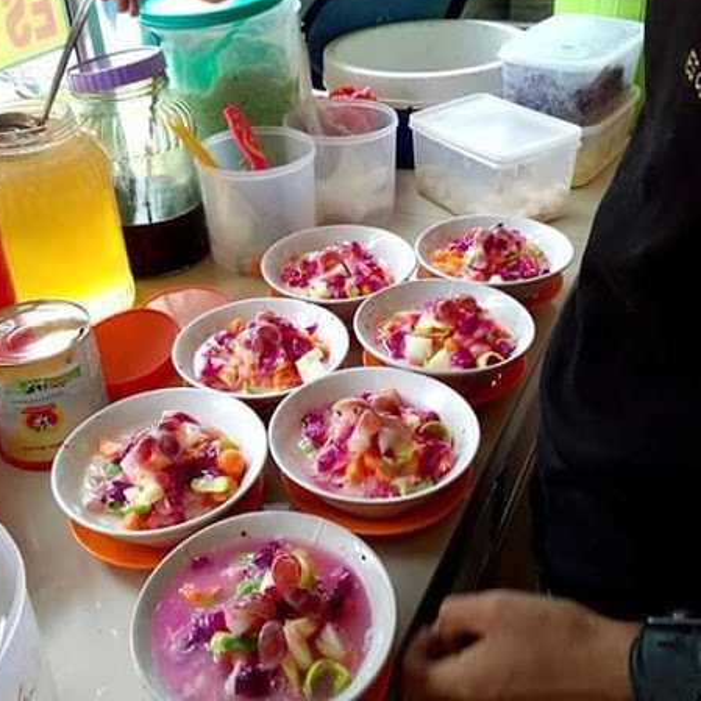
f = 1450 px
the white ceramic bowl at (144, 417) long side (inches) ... 6
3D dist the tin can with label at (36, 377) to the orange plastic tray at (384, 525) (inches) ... 11
